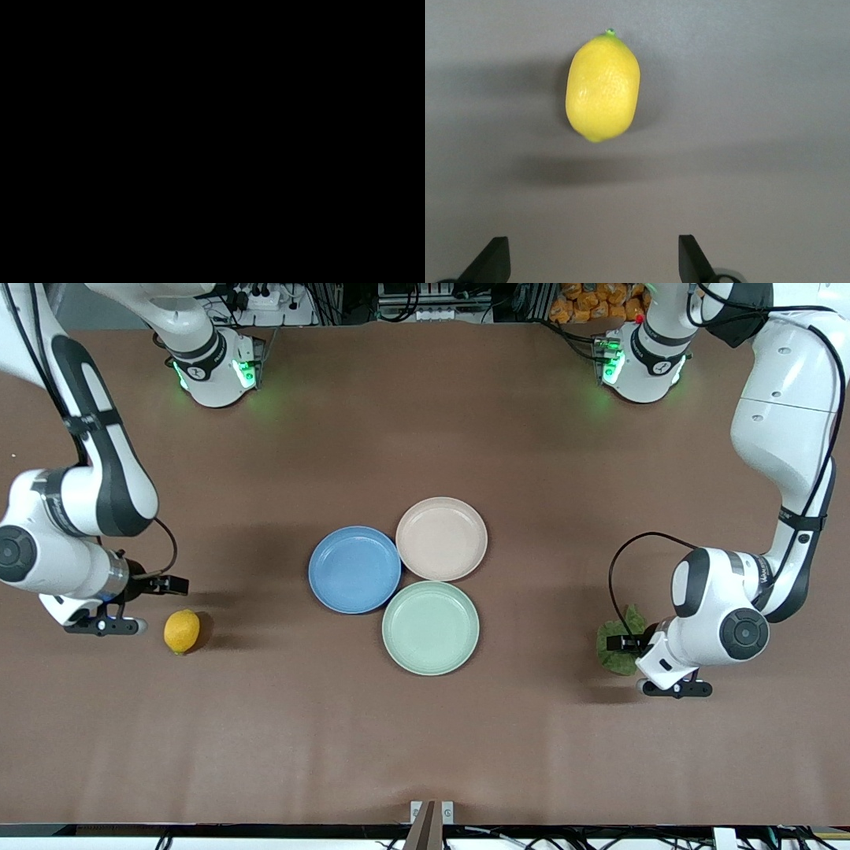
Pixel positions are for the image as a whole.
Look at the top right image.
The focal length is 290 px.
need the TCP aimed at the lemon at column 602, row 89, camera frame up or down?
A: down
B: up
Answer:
B
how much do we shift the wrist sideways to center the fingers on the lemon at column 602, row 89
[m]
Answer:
right by 0.004 metres
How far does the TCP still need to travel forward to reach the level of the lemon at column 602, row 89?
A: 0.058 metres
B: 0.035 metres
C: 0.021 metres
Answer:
A
